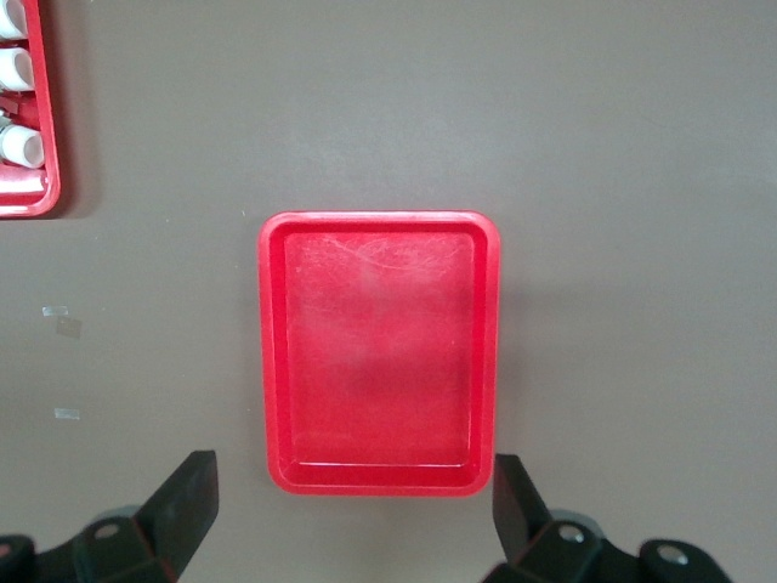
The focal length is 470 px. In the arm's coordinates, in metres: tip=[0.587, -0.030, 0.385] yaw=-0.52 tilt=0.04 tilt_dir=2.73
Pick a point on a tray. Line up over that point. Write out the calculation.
Tray: pixel (379, 303)
Going straight down, the gripper lands at: (393, 304)
Offset right in the picture ~ -0.016 m
Offset up in the picture ~ 0.002 m
Picture right, in the arm's axes = (cos(yaw), sin(yaw)) = (cos(-0.52), sin(-0.52)) = (0.868, -0.497)
Picture up, in the arm's axes = (-sin(yaw), cos(yaw)) = (0.497, 0.868)
Move = offset right * picture right + offset up * picture up = -0.016 * (0.868, -0.497) + 0.002 * (0.497, 0.868) = (-0.013, 0.010) m
New position = tip + move = (0.587, -0.030) + (-0.013, 0.010) = (0.574, -0.020) m
Distance to move = sqrt((-0.013)**2 + 0.010**2) = 0.016 m
Lined up to begin with (within 0.02 m)? 0.016 < 0.02, so yes
